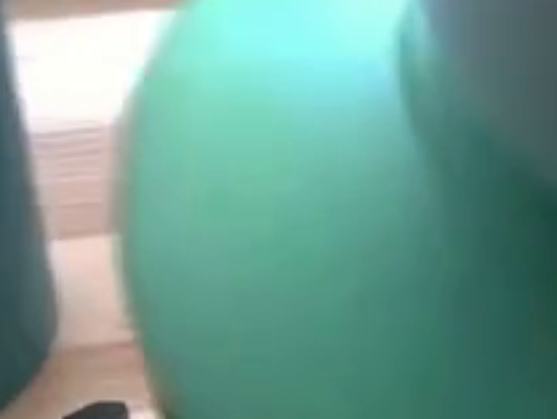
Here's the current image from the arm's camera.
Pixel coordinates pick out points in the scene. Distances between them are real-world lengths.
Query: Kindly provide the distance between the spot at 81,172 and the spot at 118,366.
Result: approx 53 millimeters
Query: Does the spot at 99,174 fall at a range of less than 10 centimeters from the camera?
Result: No.
